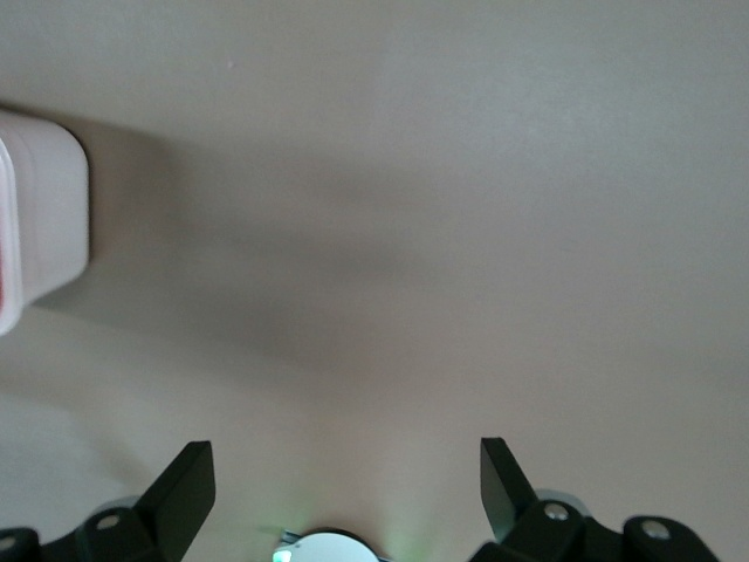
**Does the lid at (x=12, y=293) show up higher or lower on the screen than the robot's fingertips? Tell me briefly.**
In the shot, the lid at (x=12, y=293) appears higher than the robot's fingertips.

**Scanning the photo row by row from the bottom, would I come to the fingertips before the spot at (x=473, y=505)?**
No.

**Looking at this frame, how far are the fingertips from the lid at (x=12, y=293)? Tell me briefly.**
Distance from the fingertips to the lid at (x=12, y=293): 44.7 cm.

